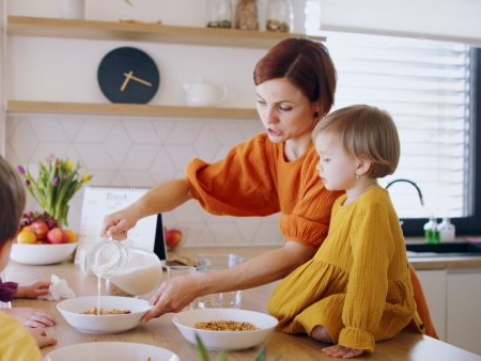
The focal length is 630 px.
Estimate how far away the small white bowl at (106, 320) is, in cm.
135.9
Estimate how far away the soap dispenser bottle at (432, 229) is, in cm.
334.6
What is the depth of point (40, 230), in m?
2.527
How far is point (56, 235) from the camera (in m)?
2.504
